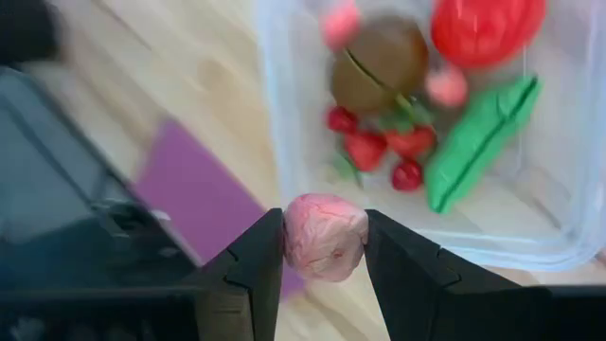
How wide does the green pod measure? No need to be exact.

0.03 metres

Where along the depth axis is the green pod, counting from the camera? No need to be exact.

0.18 metres

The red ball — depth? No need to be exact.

0.15 metres

